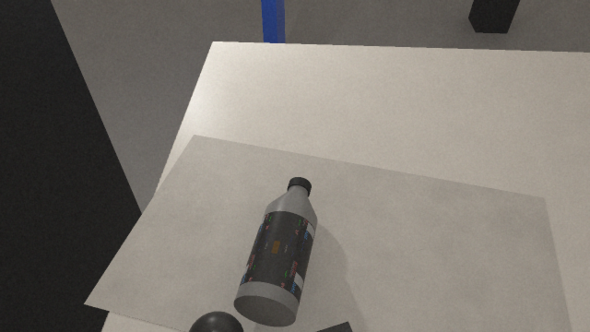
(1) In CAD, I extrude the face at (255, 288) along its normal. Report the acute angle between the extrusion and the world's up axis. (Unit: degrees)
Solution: Around 17 degrees
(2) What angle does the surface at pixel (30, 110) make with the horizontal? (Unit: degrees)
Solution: Around 90 degrees
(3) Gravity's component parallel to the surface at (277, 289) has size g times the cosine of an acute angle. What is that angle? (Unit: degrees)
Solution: Around 70 degrees
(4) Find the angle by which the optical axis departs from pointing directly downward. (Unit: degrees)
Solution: Around 44 degrees
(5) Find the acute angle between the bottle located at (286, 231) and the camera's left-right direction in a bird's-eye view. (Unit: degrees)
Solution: Around 78 degrees
